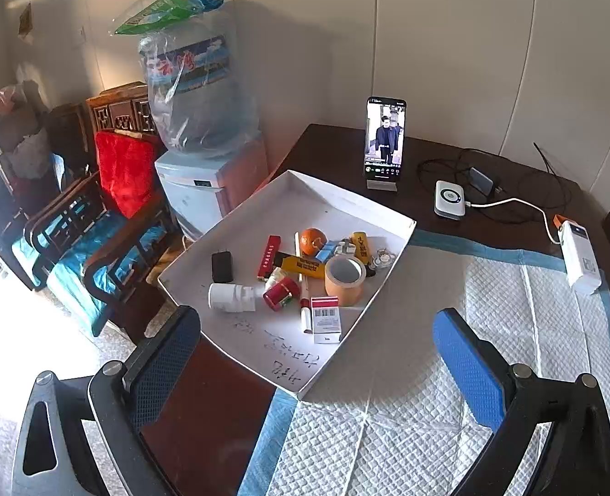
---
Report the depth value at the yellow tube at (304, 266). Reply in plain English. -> The camera depth at the yellow tube at (304, 266) is 38.0 cm.
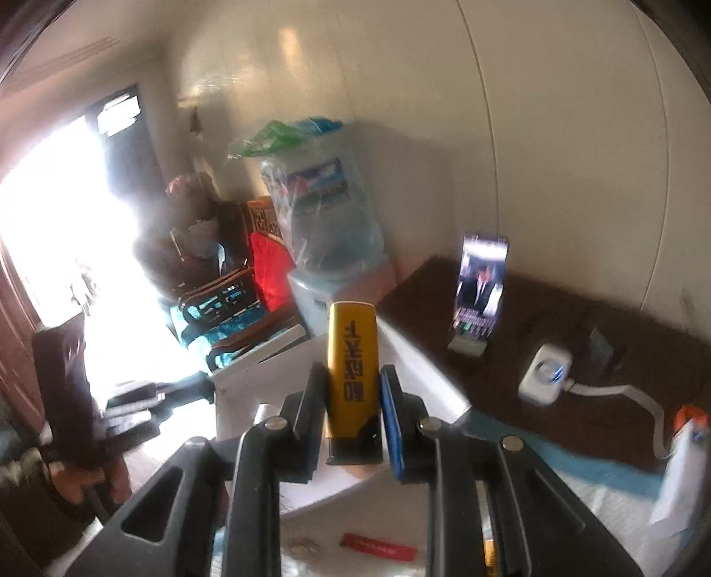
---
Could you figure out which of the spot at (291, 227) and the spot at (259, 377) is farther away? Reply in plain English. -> Of the spot at (291, 227) and the spot at (259, 377), the one with the larger depth is the spot at (291, 227).
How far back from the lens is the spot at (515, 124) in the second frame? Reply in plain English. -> The camera sees the spot at (515, 124) in the second frame at a depth of 38.9 cm.
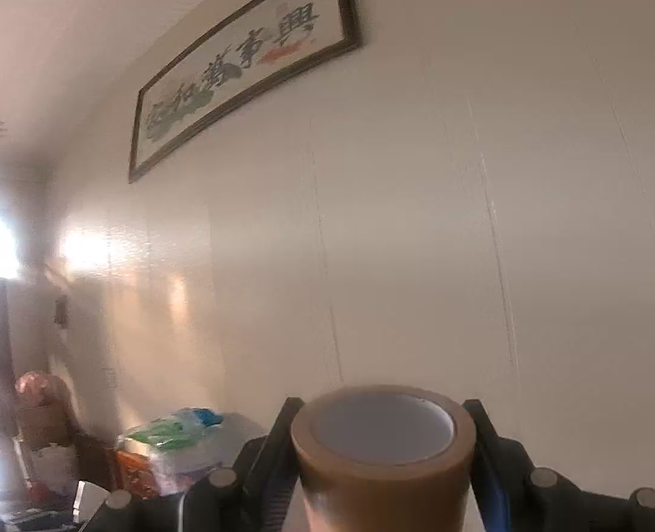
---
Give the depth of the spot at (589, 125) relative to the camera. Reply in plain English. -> Looking through the camera, the spot at (589, 125) is about 57.9 cm away.
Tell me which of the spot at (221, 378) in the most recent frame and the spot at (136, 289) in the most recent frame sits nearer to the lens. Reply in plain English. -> The nearer to the camera, of the spot at (221, 378) in the most recent frame and the spot at (136, 289) in the most recent frame, is the spot at (221, 378) in the most recent frame.
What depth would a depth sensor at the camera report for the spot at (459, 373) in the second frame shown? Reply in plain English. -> The spot at (459, 373) in the second frame shown lies at roughly 37.0 cm from the camera.
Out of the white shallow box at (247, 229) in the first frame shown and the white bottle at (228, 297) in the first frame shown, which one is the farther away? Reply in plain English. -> In terms of distance to the camera, between the white shallow box at (247, 229) in the first frame shown and the white bottle at (228, 297) in the first frame shown the larger belongs to the white shallow box.
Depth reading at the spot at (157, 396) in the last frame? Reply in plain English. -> Measured from the camera, the spot at (157, 396) in the last frame is 124.7 cm away.
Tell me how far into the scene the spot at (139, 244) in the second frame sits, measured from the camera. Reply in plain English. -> In camera coordinates, the spot at (139, 244) in the second frame has a depth of 190.3 cm.
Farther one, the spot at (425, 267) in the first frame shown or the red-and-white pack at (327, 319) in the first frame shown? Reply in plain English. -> From the camera's viewpoint, the farther of the spot at (425, 267) in the first frame shown and the red-and-white pack at (327, 319) in the first frame shown is the spot at (425, 267) in the first frame shown.
